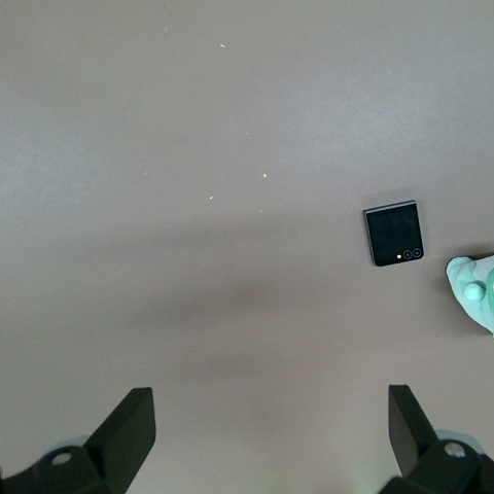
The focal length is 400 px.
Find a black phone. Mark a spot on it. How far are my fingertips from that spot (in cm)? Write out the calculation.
Where the fingertips would meet: pixel (271, 393), depth: about 16.4 cm
Black phone: pixel (392, 225), depth: about 55.3 cm
Ahead = object depth - fingertip depth = 55.3 - 16.4 = 38.9 cm
Right of the fingertips: about 14.2 cm
Down from the fingertips: about -9.1 cm
Straight-line distance = sqrt(ahead^2 + right^2 + down^2) = sqrt(38.9^2 + 14.2^2 + (-9.1)^2) = 42.4 cm
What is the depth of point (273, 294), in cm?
59.1
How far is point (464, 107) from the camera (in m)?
0.529
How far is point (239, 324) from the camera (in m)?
0.602
